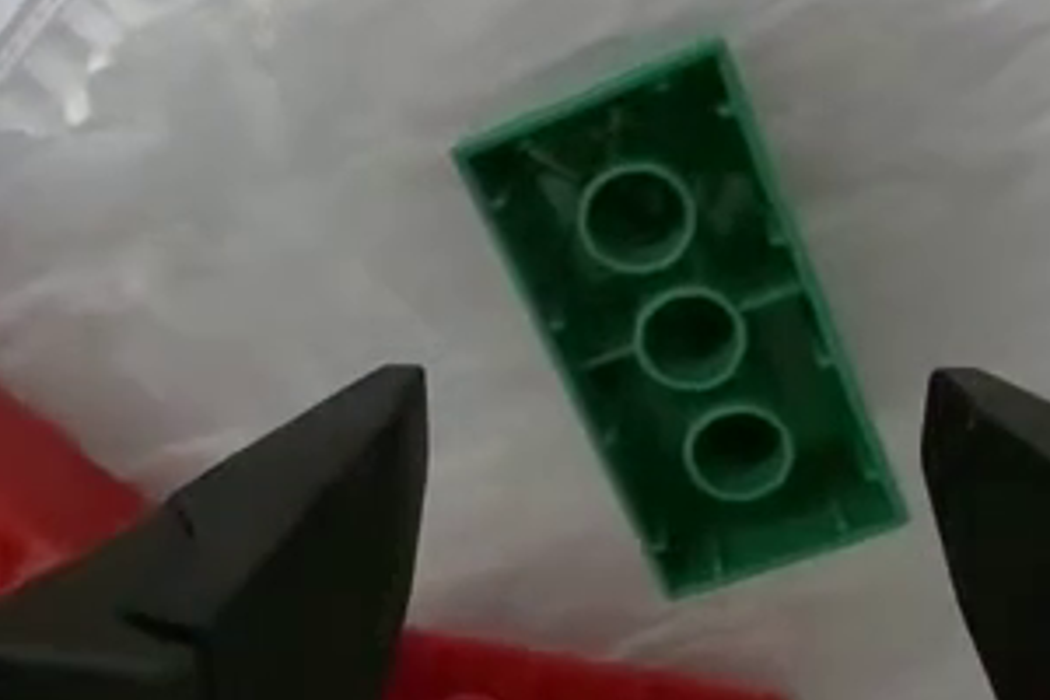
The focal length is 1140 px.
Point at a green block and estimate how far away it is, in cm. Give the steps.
Pixel: (624, 180)
Edge pixels: (587, 92), (783, 564)
Size in the image = sqrt((783 - 587)^2 + (564 - 92)^2) = 511 px
Physical size ≈ 6.5 cm
Distance from the camera = focal length * physical size / size in the image = 1140 * 6.5 / 511 = 14.5 cm
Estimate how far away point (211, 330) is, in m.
0.163
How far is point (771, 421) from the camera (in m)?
0.140
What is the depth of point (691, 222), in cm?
13.3
